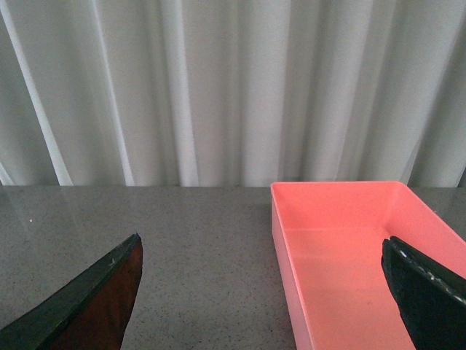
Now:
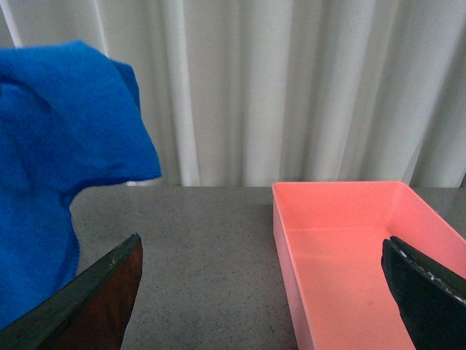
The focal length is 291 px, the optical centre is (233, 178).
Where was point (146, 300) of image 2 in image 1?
[145, 300]
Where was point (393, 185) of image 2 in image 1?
[391, 185]
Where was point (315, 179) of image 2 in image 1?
[314, 178]
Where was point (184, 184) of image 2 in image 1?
[183, 185]
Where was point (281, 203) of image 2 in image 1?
[280, 202]
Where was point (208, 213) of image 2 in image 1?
[207, 213]
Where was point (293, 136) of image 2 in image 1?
[291, 136]
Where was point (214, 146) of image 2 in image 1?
[213, 147]
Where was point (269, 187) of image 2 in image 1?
[268, 187]
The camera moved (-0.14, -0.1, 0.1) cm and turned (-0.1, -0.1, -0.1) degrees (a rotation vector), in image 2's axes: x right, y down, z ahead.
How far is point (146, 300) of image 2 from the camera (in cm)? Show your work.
Same point in image 1: (145, 300)
Lens distortion: small
With the camera's turn undone = (145, 300) rotated by (0.1, 0.1, 0.1) degrees = (145, 299)
Parallax in x = 145 - 146 = -1 px, too small to triangulate
Depth ≈ 43.3 cm
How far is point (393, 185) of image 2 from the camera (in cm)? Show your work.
Same point in image 1: (391, 185)
Lens distortion: small
With the camera's turn undone = (391, 185) rotated by (0.1, 0.1, 0.1) degrees = (392, 185)
Parallax in x = 392 - 393 = -1 px, too small to triangulate
Depth ≈ 53.4 cm
